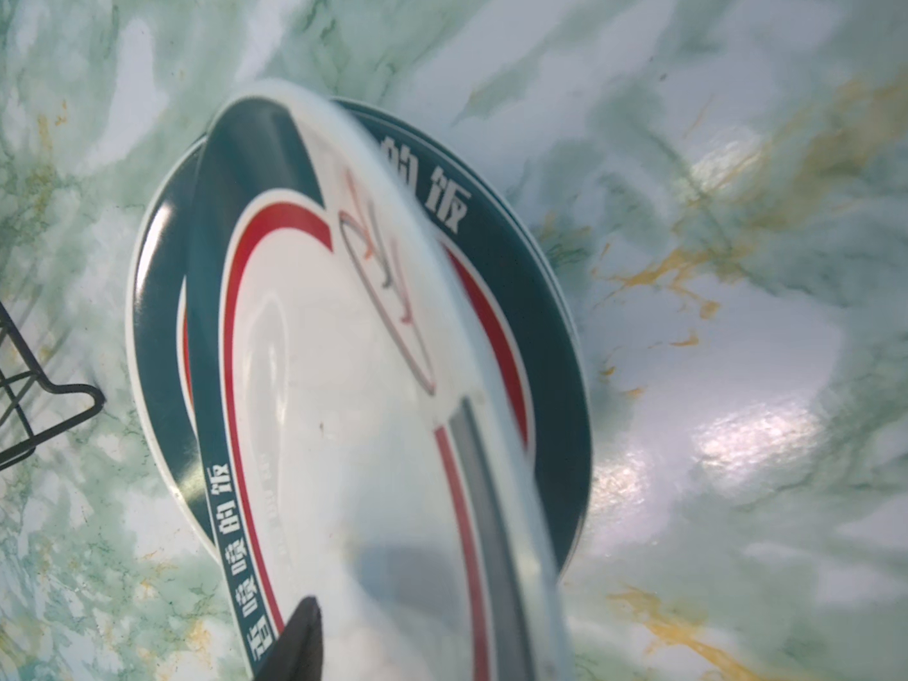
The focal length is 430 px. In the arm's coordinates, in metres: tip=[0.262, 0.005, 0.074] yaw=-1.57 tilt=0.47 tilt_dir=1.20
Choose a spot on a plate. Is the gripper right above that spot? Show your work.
Plate: at (447, 671)
Going straight down, the gripper lands at: (470, 472)
Offset right in the picture ≈ 0.016 m (measured in the arm's xy plane; from this camera angle, the point appears left of the landing spot)
Offset up in the picture ≈ 0.004 m
Picture right, in the arm's axes = (cos(yaw), sin(yaw)) = (cos(-1.57), sin(-1.57)) = (0.001, -1.000)
Picture up, in the arm's axes = (-sin(yaw), cos(yaw)) = (1.000, 0.001)
Move = offset right · picture right + offset up · picture up = 0.016 · (0.001, -1.000) + 0.004 · (1.000, 0.001) = (0.004, -0.016) m
New position = tip + move = (0.262, 0.005) + (0.004, -0.016) = (0.266, -0.011) m
Distance to move = √(0.004² + (-0.016)²) = 0.016 m
Lined up (within 0.02 m)? 0.016 < 0.02, so yes
